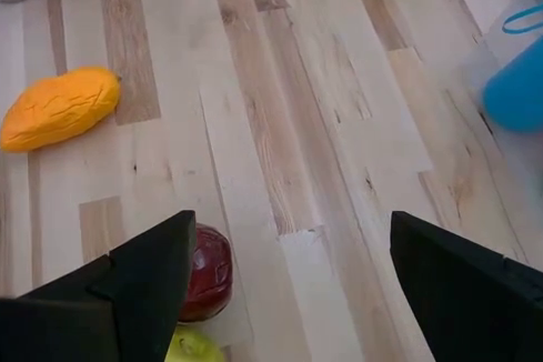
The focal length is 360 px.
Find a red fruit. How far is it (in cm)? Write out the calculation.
Position in the image: (210, 279)
Edge pixels: (202, 319), (219, 233)
Size in the image = √((219 − 202)² + (319 − 233)²) = 88 px
Physical size ≈ 6.4 cm
Depth = focal length × physical size ÷ size in the image = 360 × 6.4 ÷ 88 = 26.2 cm
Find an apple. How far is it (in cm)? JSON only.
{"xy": [193, 340], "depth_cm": 26.7}
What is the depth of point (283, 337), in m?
0.310
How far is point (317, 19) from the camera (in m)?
0.432
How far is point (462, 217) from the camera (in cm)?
35.7
